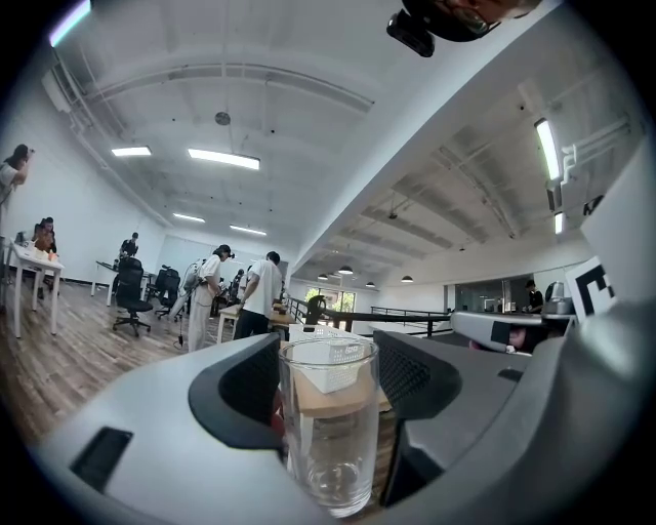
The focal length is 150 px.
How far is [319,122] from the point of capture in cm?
204.0

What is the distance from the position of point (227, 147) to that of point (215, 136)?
1.091 feet

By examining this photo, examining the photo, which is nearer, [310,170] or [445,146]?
[445,146]

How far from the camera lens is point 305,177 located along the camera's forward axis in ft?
11.188

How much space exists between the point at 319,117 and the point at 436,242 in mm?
5955

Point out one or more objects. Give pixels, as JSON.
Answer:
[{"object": "clear glass cup", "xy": [329, 420]}]

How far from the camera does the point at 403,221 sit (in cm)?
487.2

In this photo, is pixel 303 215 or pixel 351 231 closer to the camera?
pixel 303 215

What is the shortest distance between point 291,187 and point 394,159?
333.5 cm

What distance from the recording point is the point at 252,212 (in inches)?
207.95

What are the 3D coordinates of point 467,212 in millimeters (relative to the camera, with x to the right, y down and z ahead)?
(4087, -1340, 3431)

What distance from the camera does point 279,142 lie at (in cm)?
246.9

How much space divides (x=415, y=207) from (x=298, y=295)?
5.800 m

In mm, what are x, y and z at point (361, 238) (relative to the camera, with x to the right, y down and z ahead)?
(1431, -848, 6174)

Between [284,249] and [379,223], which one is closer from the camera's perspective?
[379,223]

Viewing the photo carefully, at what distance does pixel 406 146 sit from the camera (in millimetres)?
860

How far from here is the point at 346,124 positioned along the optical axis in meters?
2.027

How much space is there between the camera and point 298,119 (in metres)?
2.004
